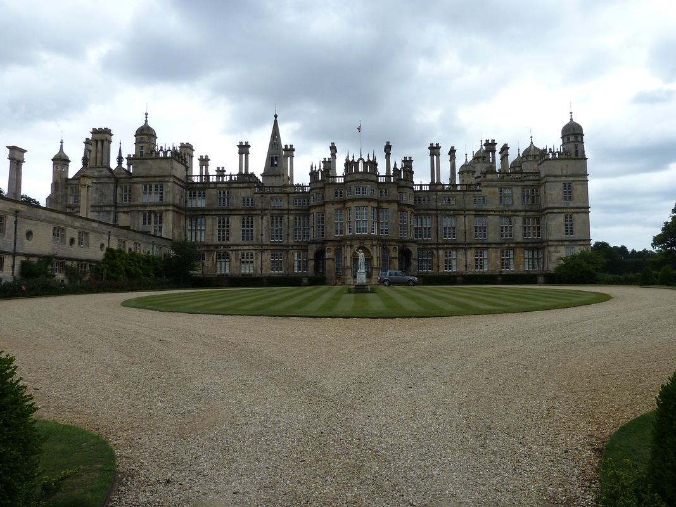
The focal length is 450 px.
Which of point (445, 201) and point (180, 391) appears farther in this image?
point (445, 201)

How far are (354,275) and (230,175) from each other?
1903 cm

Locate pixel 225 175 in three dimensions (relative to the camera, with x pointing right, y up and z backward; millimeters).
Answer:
(-12796, 8860, -51738)

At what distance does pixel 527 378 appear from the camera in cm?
758

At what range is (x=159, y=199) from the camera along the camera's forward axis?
47346 millimetres

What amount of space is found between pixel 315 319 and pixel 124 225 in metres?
40.0

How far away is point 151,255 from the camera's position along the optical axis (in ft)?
131

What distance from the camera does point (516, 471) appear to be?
438 centimetres

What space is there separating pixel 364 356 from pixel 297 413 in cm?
341

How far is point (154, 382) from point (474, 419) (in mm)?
5151

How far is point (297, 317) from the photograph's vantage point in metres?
14.9

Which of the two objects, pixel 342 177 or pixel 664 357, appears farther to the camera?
pixel 342 177

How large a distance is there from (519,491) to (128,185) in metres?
50.4

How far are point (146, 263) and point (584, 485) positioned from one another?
39426 millimetres

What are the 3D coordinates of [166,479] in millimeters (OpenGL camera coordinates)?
(-1648, -2168, -4358)

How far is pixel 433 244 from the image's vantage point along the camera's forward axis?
51.2 metres

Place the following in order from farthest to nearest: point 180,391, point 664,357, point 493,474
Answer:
point 664,357
point 180,391
point 493,474

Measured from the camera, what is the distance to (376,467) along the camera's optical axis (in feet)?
14.7

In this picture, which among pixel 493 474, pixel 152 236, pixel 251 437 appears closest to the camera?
pixel 493 474

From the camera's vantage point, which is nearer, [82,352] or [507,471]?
[507,471]

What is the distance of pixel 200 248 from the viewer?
5011 cm

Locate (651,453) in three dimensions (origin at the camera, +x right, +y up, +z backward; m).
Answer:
(2.27, -1.44, -3.24)

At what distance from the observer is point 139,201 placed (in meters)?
47.3
